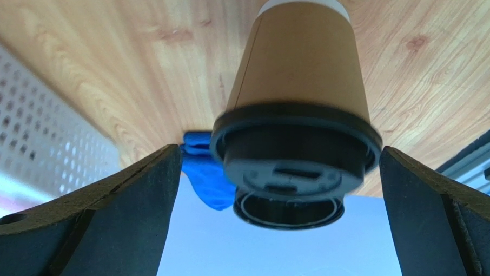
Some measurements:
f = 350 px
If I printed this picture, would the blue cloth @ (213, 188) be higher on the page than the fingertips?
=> No.
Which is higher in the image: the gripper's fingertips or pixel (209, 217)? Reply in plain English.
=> The gripper's fingertips are higher in the image.
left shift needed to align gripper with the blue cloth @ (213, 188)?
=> Yes.
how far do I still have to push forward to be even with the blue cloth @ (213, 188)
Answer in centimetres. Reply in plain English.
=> For the fingertips to be even with the blue cloth @ (213, 188), the arm must advance 12.5 cm.
